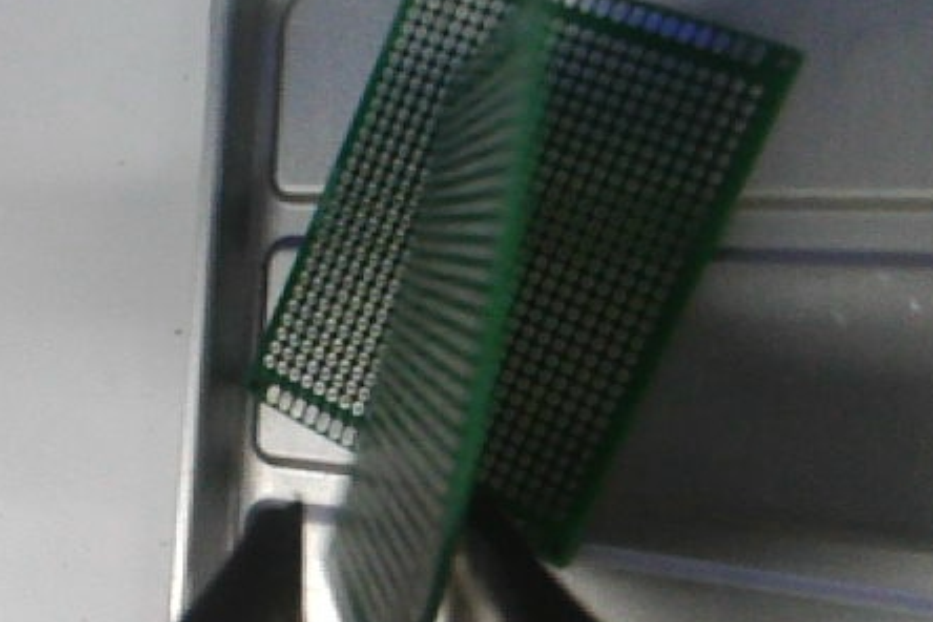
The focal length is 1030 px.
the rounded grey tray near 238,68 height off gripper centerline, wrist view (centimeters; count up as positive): 4.5
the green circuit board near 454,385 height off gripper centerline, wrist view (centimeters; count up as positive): 2.4
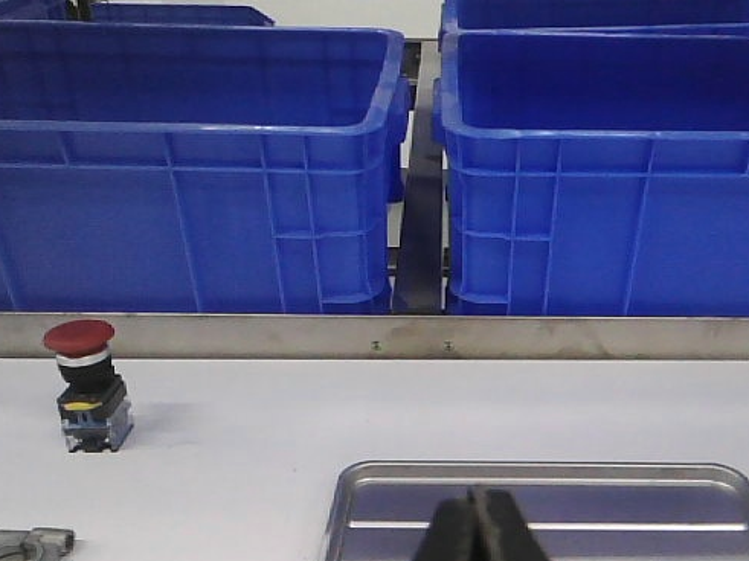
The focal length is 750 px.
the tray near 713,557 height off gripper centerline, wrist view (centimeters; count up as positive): -16.6
